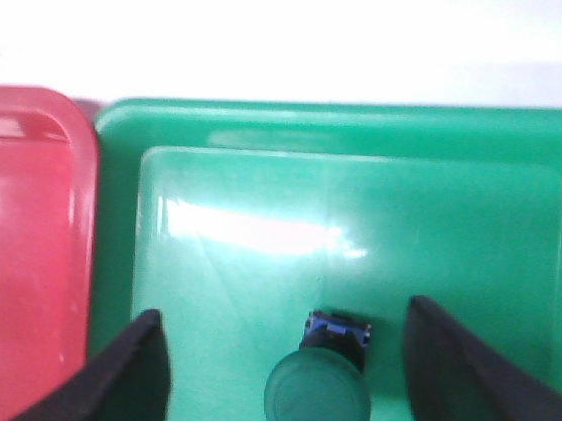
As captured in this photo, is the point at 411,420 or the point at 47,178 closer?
the point at 411,420

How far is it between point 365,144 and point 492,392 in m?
0.17

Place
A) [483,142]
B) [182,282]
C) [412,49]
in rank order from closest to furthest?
[483,142] → [412,49] → [182,282]

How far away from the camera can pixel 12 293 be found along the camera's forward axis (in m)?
0.28

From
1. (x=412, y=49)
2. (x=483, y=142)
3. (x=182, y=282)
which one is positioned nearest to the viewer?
(x=483, y=142)

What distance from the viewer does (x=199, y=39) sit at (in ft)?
0.86

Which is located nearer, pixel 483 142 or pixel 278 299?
pixel 483 142

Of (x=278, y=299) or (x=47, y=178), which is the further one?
(x=47, y=178)

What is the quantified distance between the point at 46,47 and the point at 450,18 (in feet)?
0.71

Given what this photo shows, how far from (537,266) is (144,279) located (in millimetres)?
195

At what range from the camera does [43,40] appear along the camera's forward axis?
27.9 centimetres

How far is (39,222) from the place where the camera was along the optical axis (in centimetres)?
27.9

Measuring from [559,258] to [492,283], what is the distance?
31 millimetres

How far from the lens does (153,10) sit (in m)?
0.27

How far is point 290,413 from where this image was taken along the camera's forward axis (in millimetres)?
173

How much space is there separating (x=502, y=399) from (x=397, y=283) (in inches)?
6.79

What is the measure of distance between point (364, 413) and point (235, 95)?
0.17m

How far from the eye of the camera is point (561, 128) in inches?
8.02

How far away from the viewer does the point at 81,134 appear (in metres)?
0.24

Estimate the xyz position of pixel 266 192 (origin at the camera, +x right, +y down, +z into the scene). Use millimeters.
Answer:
(-8, -9, 256)

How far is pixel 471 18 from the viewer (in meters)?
0.23

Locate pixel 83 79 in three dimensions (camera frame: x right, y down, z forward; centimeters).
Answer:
(-10.9, -7.3, 27.5)

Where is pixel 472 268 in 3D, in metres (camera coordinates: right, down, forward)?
(0.091, 0.027, 0.237)
